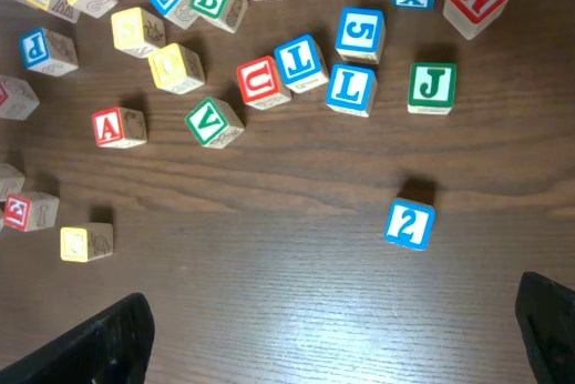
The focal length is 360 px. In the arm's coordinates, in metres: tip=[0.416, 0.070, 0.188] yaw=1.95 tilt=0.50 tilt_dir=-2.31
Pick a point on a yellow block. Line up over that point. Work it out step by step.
Yellow block: pixel (166, 62)
Where the gripper would land: (381, 232)
Gap right in the picture ≈ -0.171 m
Gap up in the picture ≈ 0.136 m
Picture right, in the arm's axes = (cos(yaw), sin(yaw)) = (cos(1.95), sin(1.95)) = (-0.370, 0.929)
Picture up, in the arm's axes = (-sin(yaw), cos(yaw)) = (-0.929, -0.370)
Move = gap right × picture right + gap up × picture up = -0.171 × (-0.370, 0.929) + 0.136 × (-0.929, -0.370) = (-0.063, -0.209) m
New position = tip + move = (0.416, 0.070) + (-0.063, -0.209) = (0.353, -0.139) m
Distance to move = √((-0.063)² + (-0.209)²) = 0.218 m
Lined up before the move (within 0.02 m)? 0.218 ≥ 0.02, so no
